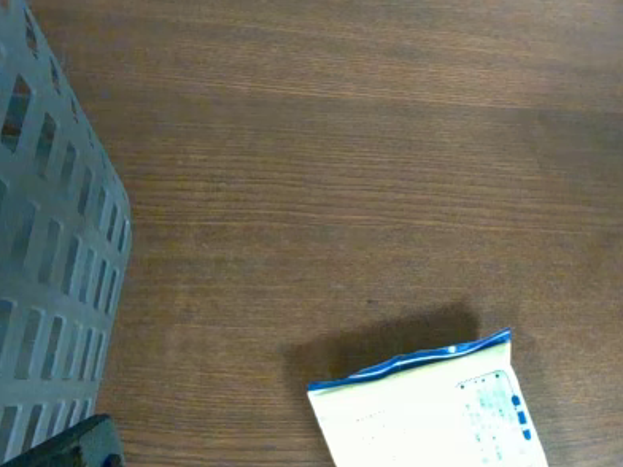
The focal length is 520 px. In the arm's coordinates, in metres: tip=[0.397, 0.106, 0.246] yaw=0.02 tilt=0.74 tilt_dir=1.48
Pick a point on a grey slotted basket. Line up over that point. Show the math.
Grey slotted basket: at (2, 210)
Going straight down, the gripper lands at: (341, 417)
Error right in the picture: about -0.131 m
Error up in the picture: about 0.075 m
Picture right, in the arm's axes = (cos(yaw), sin(yaw)) = (cos(0.02), sin(0.02)) = (1.000, 0.020)
Picture up, in the arm's axes = (-sin(yaw), cos(yaw)) = (-0.020, 1.000)
Move = error right * picture right + error up * picture up = -0.131 * (1.000, 0.020) + 0.075 * (-0.020, 1.000) = (-0.133, 0.072) m
New position = tip + move = (0.397, 0.106) + (-0.133, 0.072) = (0.264, 0.178) m
Length of the move = sqrt((-0.133)^2 + 0.072^2) = 0.151 m
Lined up before the move (within 0.02 m)? 0.151 >= 0.02, so no
